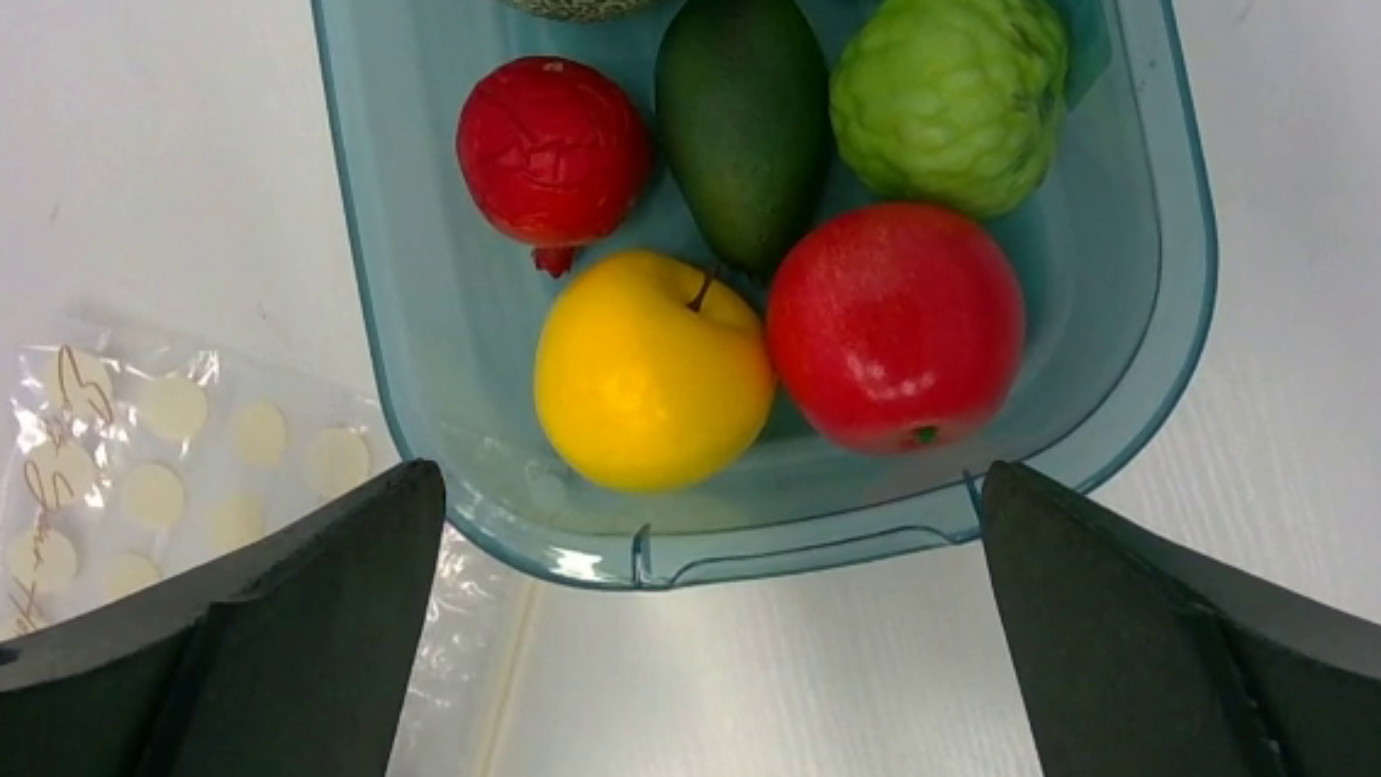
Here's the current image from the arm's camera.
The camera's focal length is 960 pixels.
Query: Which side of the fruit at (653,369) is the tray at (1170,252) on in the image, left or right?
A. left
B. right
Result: B
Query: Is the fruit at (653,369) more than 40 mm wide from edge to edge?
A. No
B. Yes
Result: B
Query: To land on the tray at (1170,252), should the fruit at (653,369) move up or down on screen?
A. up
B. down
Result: A
